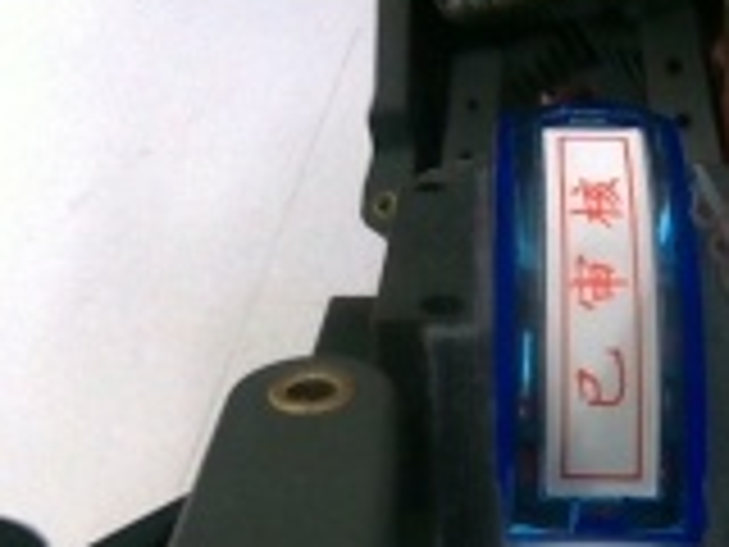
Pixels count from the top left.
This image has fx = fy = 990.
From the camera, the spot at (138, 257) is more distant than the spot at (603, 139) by 0.265 meters.
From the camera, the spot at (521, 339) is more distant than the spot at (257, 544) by 0.045 meters.
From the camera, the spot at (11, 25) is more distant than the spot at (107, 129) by 0.079 meters.
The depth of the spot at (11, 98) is 0.482 meters.
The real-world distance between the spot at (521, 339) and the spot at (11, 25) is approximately 0.482 meters.
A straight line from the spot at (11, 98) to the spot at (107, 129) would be 0.057 meters long.
